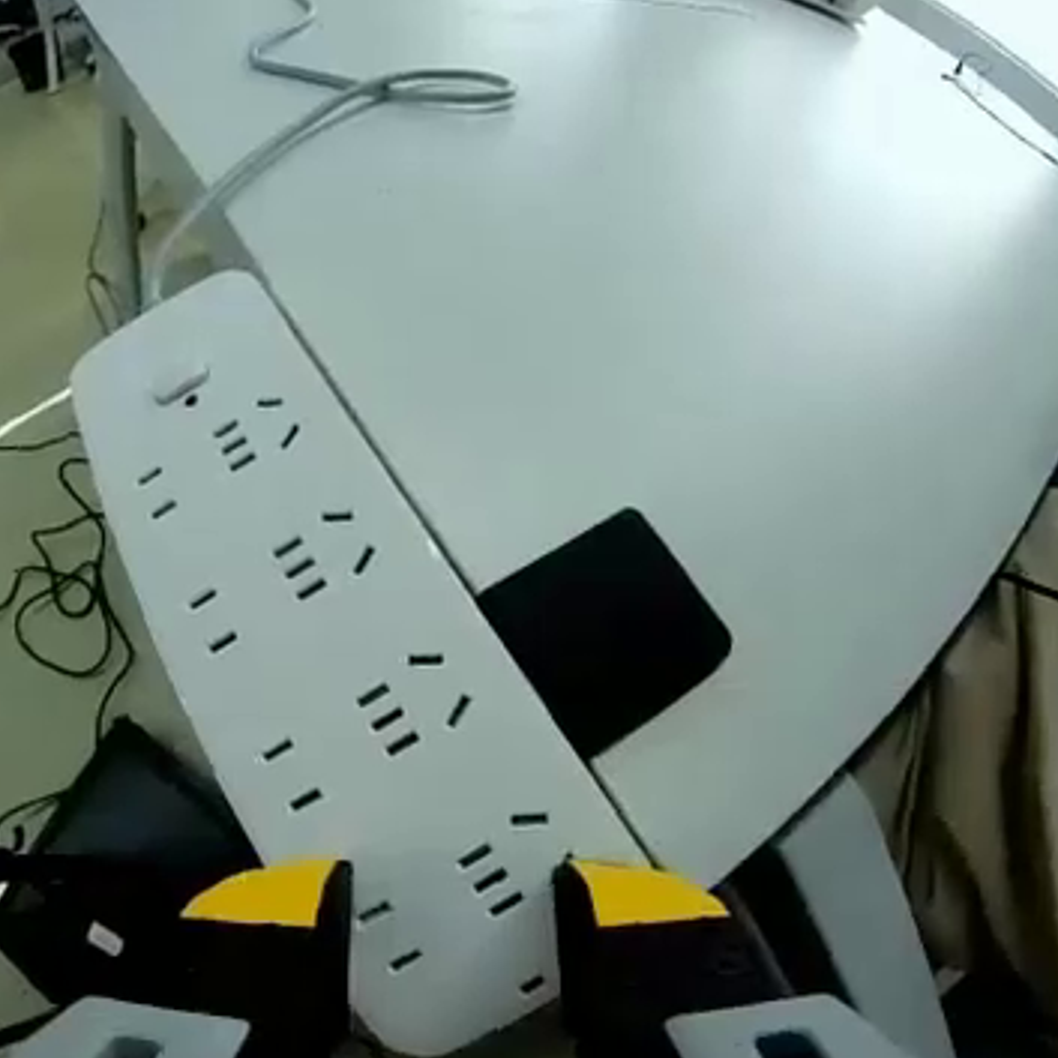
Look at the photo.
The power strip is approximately 7.0 centimetres in width.
